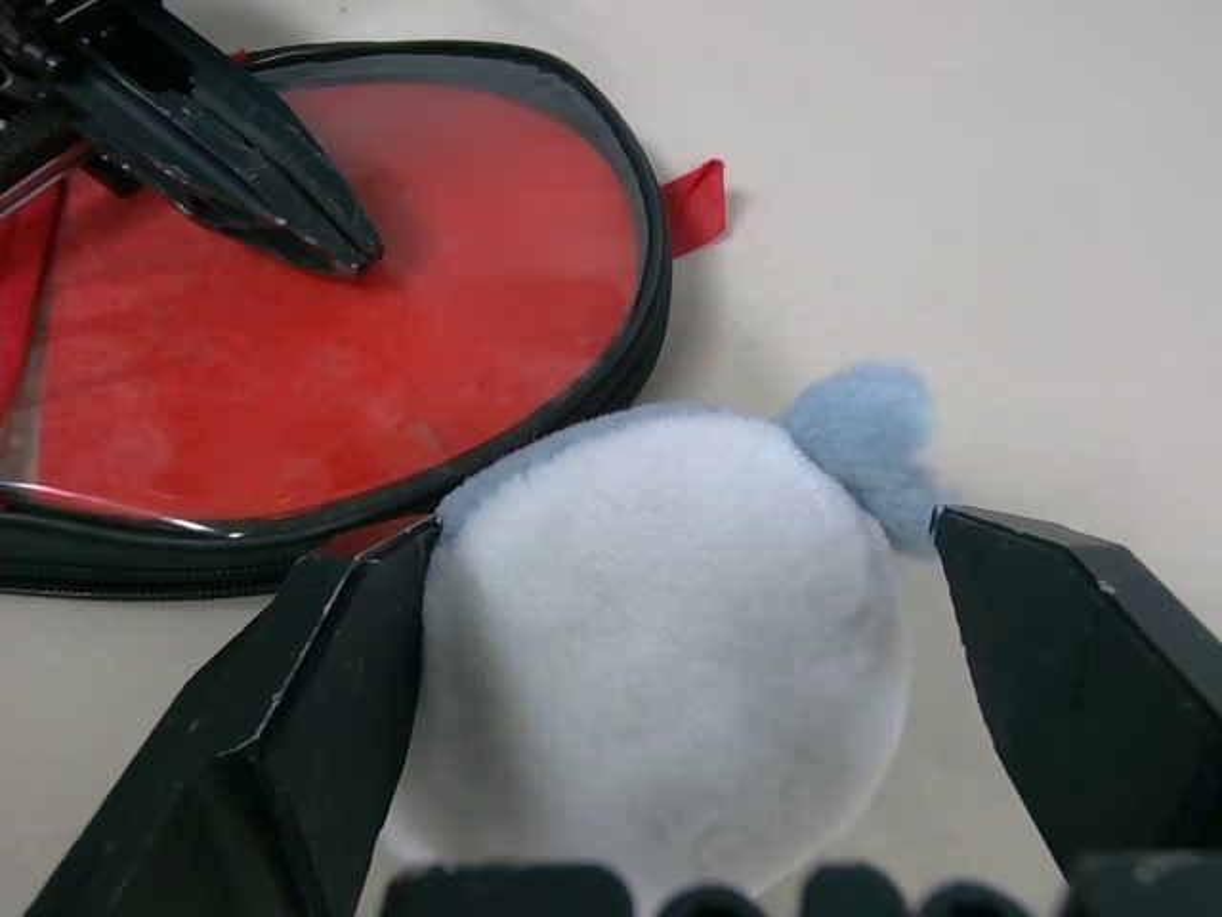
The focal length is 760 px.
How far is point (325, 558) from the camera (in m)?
0.077
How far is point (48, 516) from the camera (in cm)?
14.9
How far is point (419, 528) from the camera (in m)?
0.094
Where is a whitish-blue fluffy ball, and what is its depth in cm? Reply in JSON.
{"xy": [657, 610], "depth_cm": 9.0}
